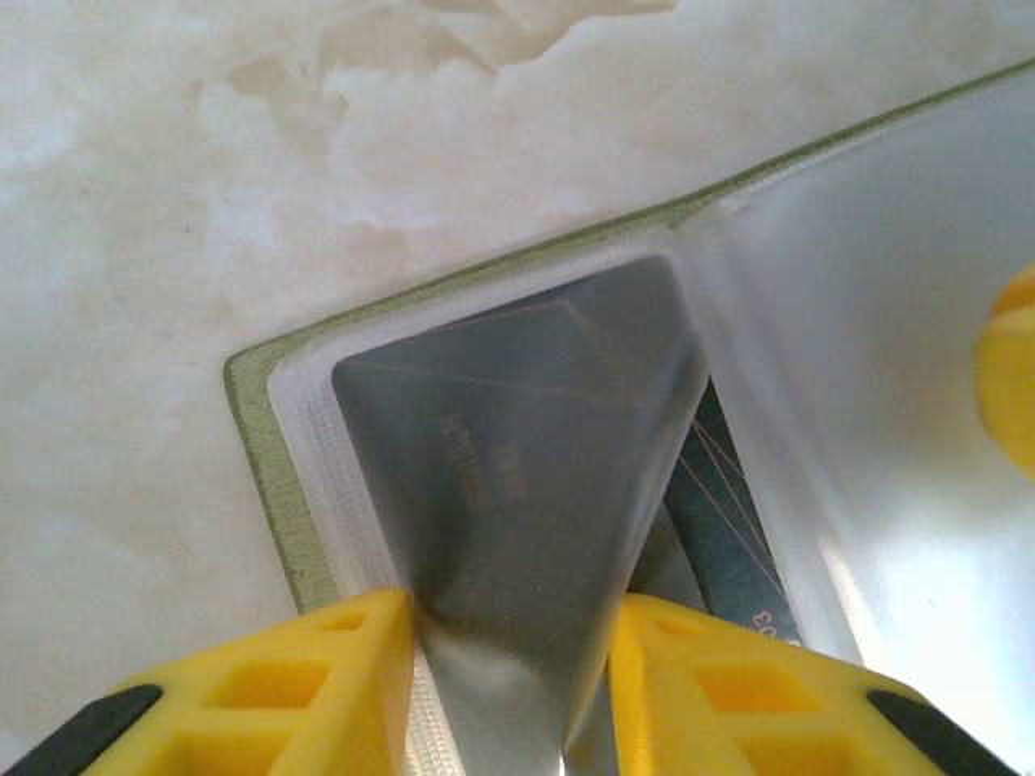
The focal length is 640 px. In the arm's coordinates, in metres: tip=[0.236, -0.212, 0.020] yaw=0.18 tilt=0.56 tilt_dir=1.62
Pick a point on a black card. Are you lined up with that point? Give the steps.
Black card: pixel (720, 542)
Where the gripper would land: (508, 614)
Error right in the picture ~ 0.035 m
Error up in the picture ~ 0.011 m
Picture right, in the arm's axes = (cos(yaw), sin(yaw)) = (cos(0.18), sin(0.18)) = (0.984, 0.179)
Picture up, in the arm's axes = (-sin(yaw), cos(yaw)) = (-0.179, 0.984)
Move = error right * picture right + error up * picture up = 0.035 * (0.984, 0.179) + 0.011 * (-0.179, 0.984) = (0.032, 0.017) m
Target = tip + move = (0.236, -0.212) + (0.032, 0.017) = (0.268, -0.195) m
Distance to move = sqrt(0.032**2 + 0.017**2) = 0.036 m
Lined up (within 0.02 m)? 0.036 >= 0.02, so no
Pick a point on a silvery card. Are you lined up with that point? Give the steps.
Silvery card: pixel (503, 469)
Where the gripper would land: (508, 614)
Error right in the picture ~ -0.001 m
Error up in the picture ~ 0.023 m
Picture right, in the arm's axes = (cos(yaw), sin(yaw)) = (cos(0.18), sin(0.18)) = (0.984, 0.179)
Picture up, in the arm's axes = (-sin(yaw), cos(yaw)) = (-0.179, 0.984)
Move = error right * picture right + error up * picture up = -0.001 * (0.984, 0.179) + 0.023 * (-0.179, 0.984) = (-0.005, 0.022) m
Target = tip + move = (0.236, -0.212) + (-0.005, 0.022) = (0.231, -0.190) m
Distance to move = sqrt((-0.005)**2 + 0.022**2) = 0.023 m
Lined up (within 0.02 m)? 0.023 >= 0.02, so no
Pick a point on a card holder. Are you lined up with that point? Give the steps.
Card holder: pixel (256, 438)
Where the gripper would land: (508, 614)
Error right in the picture ~ -0.042 m
Error up in the picture ~ 0.028 m
Picture right, in the arm's axes = (cos(yaw), sin(yaw)) = (cos(0.18), sin(0.18)) = (0.984, 0.179)
Picture up, in the arm's axes = (-sin(yaw), cos(yaw)) = (-0.179, 0.984)
Move = error right * picture right + error up * picture up = -0.042 * (0.984, 0.179) + 0.028 * (-0.179, 0.984) = (-0.046, 0.020) m
Target = tip + move = (0.236, -0.212) + (-0.046, 0.020) = (0.190, -0.192) m
Distance to move = sqrt((-0.046)**2 + 0.020**2) = 0.050 m
Lined up (within 0.02 m)? 0.050 >= 0.02, so no
